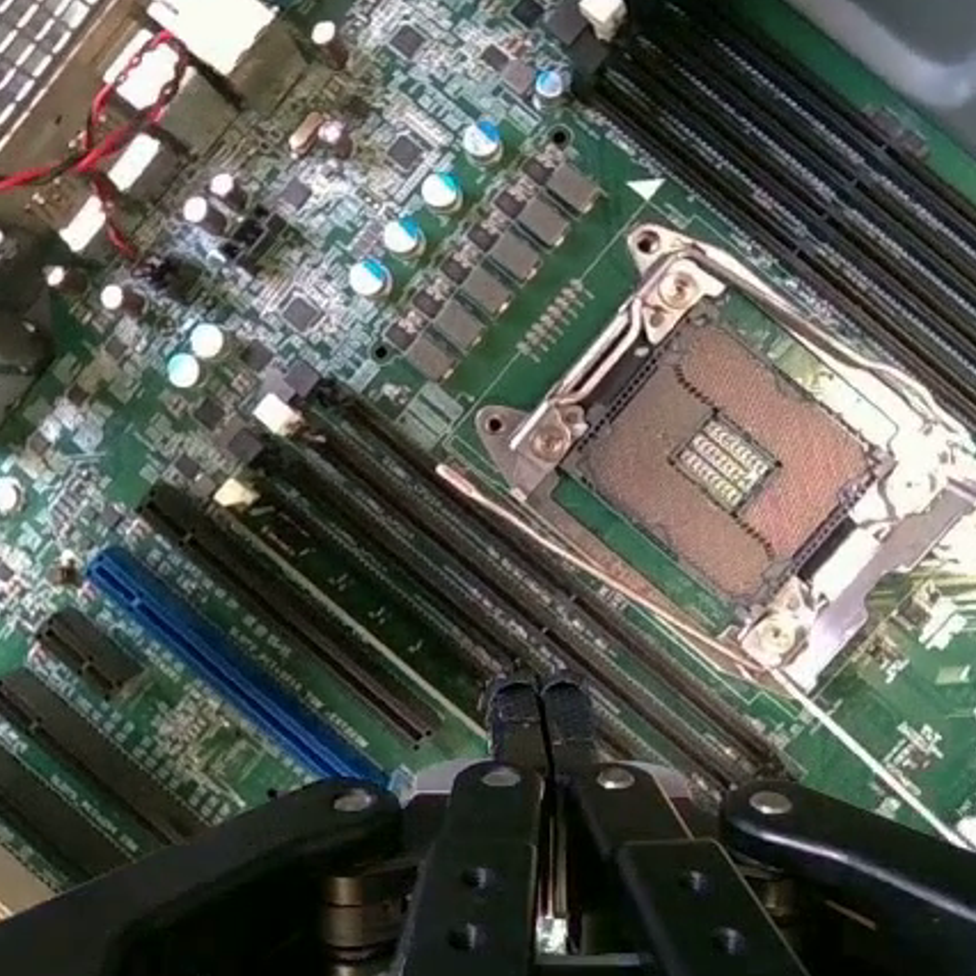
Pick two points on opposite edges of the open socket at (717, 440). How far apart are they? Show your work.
Actual size ≈ 8.4 cm
Edges: (597, 339), (881, 577)
Size in the image = √((881 − 597)² + (577 − 339)²) = 371 px
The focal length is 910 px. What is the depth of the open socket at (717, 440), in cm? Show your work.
Distance from the camera = focal length × actual size / size in the image = 910 × 8.4 / 371 = 20.6 cm
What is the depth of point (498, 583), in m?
0.213
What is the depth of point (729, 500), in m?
0.212
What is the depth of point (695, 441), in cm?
21.3
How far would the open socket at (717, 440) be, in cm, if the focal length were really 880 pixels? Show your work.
Distance from the camera = focal length × actual size / size in the image = 880 × 8.4 / 371 = 19.9 cm
